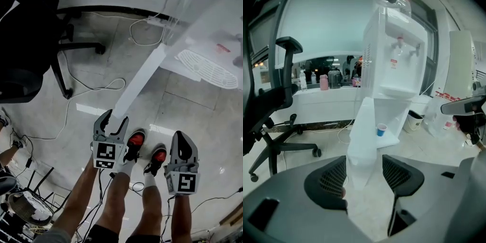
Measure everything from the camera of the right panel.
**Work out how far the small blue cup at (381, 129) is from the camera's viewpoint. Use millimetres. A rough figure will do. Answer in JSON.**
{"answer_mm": 514}

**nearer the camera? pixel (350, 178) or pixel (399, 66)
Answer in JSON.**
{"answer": "pixel (399, 66)"}

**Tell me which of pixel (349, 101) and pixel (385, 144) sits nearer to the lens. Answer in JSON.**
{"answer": "pixel (385, 144)"}

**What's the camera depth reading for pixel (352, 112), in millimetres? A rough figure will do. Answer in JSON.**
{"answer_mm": 659}

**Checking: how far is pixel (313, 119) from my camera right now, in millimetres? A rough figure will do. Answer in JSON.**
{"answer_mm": 589}

